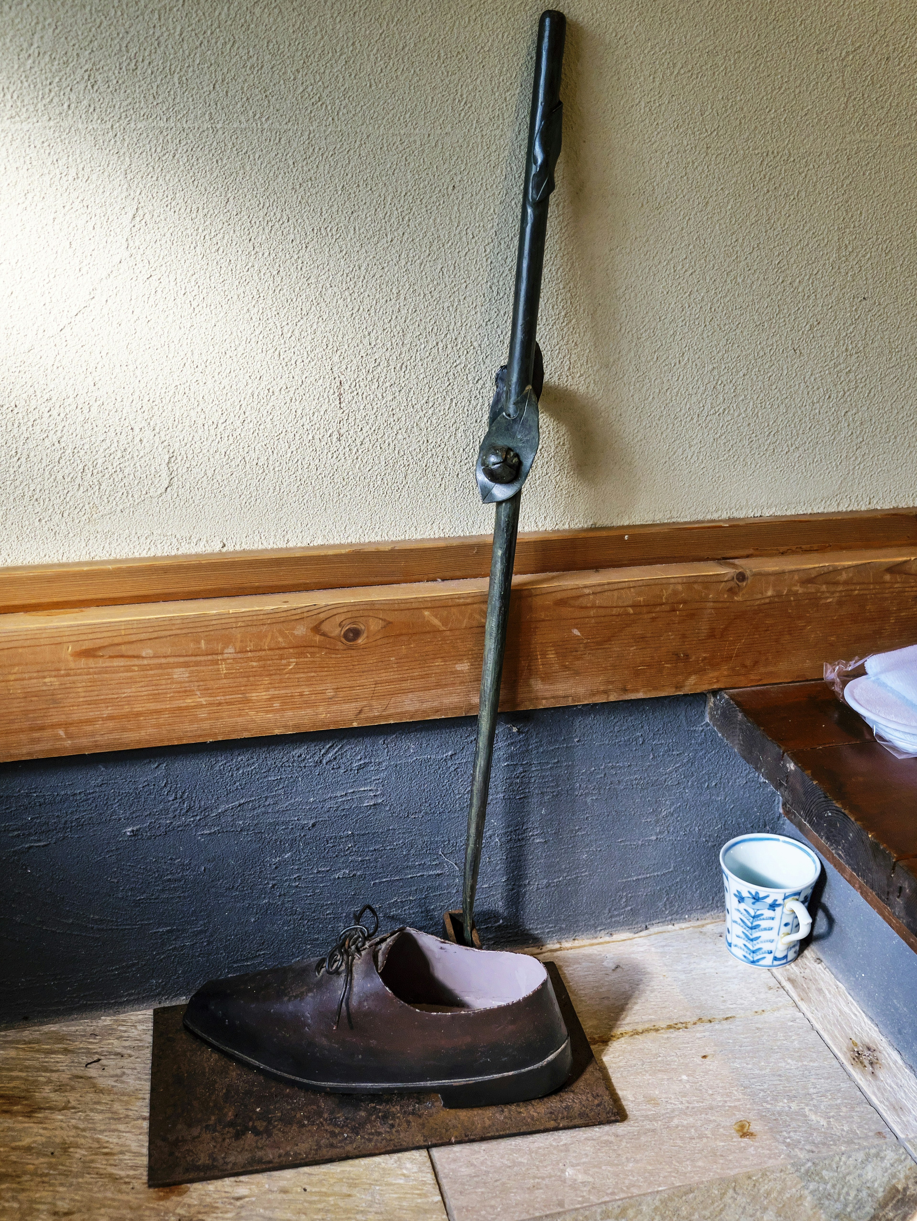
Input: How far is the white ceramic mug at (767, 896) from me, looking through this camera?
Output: 110.0 centimeters.
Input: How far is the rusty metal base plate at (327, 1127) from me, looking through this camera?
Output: 97.3 centimeters.
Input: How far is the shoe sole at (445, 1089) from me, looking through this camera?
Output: 97.8 centimeters.
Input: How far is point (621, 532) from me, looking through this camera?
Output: 103.9 centimeters.
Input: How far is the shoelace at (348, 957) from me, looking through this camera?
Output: 99.0 centimeters.
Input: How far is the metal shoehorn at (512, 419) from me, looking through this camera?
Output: 94.1 centimeters.
